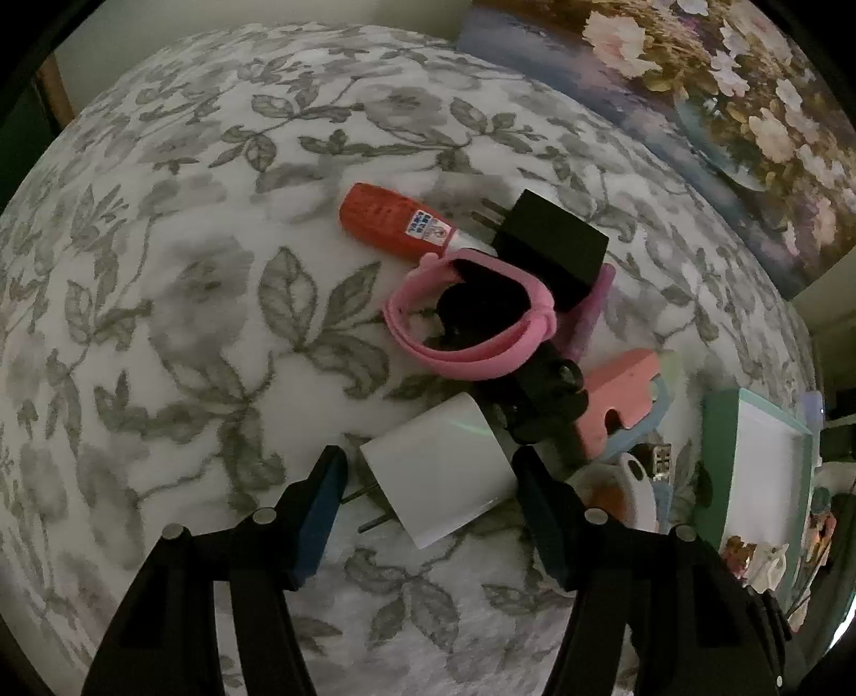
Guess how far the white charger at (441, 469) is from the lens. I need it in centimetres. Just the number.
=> 10.4
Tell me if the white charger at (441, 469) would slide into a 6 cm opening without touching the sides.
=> yes
